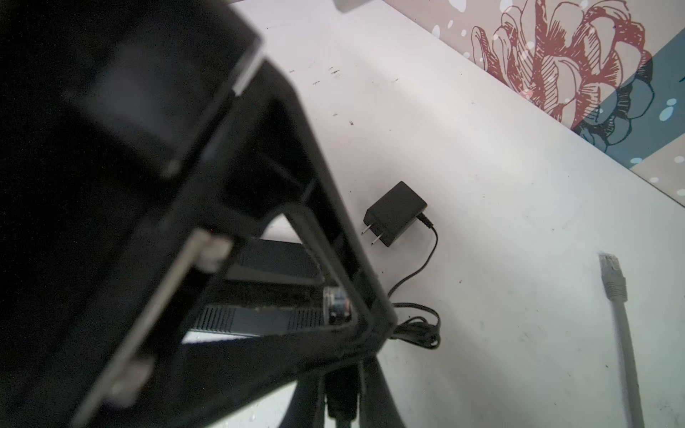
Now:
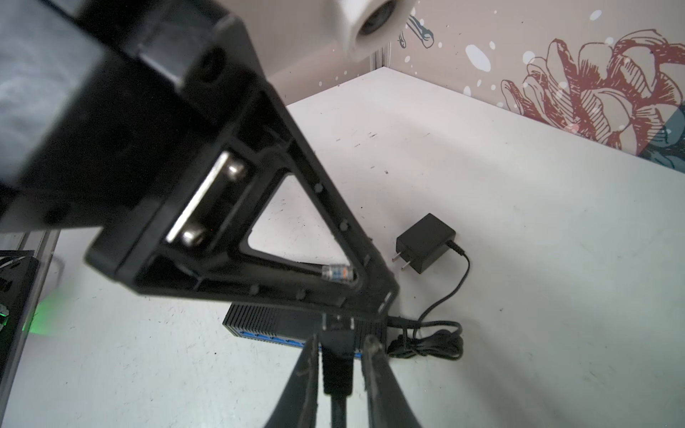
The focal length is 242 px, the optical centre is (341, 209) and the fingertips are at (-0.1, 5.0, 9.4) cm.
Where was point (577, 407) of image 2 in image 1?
[513, 365]
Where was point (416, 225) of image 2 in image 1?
[387, 195]
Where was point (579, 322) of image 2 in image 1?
[520, 290]
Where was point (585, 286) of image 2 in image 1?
[527, 257]
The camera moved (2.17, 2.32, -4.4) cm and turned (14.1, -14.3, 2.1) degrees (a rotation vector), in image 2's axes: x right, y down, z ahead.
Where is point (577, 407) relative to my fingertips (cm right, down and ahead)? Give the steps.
Match in image 1: (513, 365)
Lens distortion: small
Corrected for the turn = (513, 365) rotated by (-14.1, 14.3, -2.1) degrees = (714, 532)
Parallax in x = 714 − 577 = 137 px
Pixels from centre = 714 − 341 = 373 px
Depth = (focal length × move right − pixels from centre × move ahead) ÷ parallax = (242 × 2.17 − 373 × (-4.4)) ÷ 137 = (525.14 − (-1641.2)) ÷ 137 = 2166.34 ÷ 137 = 15.8 cm
Right of the camera ≈ 15.6 cm
Down from the camera ≈ 12.2 cm
From the fingertips = (right, down, depth) − fingertips = (15.6, 12.2, 15.8) − (-0.1, 5.0, 9.4) = (15.7, 7.2, 6.4) cm
Between the fingers? no
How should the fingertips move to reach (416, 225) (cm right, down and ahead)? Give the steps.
Match in image 1: (387, 195)
Lens distortion: small
Corrected for the turn = (387, 195) rotated by (-14.1, 14.3, -2.1) degrees = (456, 254)
Parallax in x = 456 − 416 = 40 px
Pixels from centre = 456 − 341 = 115 px
Depth = (focal length × move right − pixels from centre × move ahead) ÷ parallax = (242 × 2.17 − 115 × (-4.4)) ÷ 40 = (525.14 − (-506)) ÷ 40 = 1031.14 ÷ 40 = 25.8 cm
Right of the camera ≈ 8.0 cm
Down from the camera ≈ 1.5 cm
From the fingertips = (right, down, depth) − fingertips = (8.0, 1.5, 25.8) − (-0.1, 5.0, 9.4) = (8.1, -3.5, 16.4) cm
Between the fingers? no
